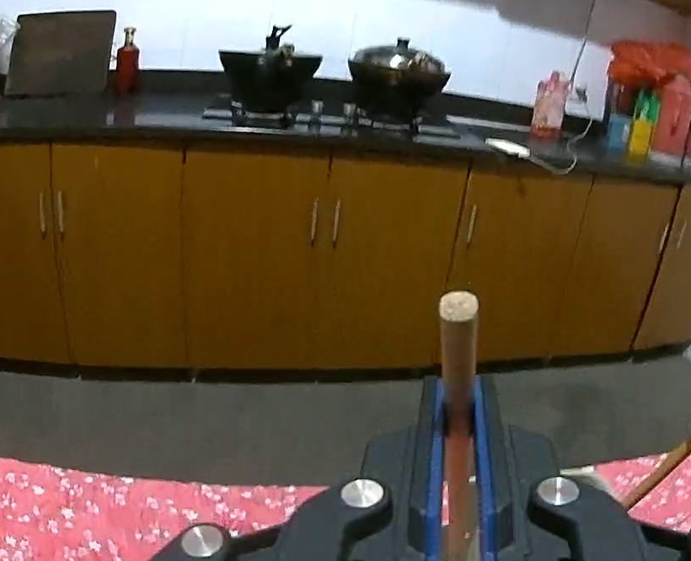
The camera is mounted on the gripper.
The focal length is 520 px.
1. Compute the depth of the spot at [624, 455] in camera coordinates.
131.9 centimetres.
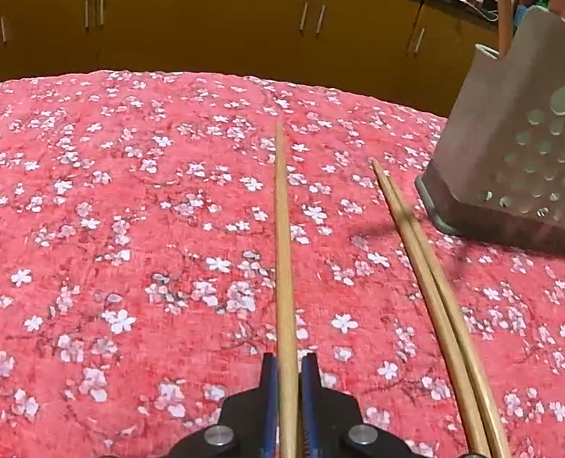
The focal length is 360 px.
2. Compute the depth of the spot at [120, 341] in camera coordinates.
12.2 centimetres.
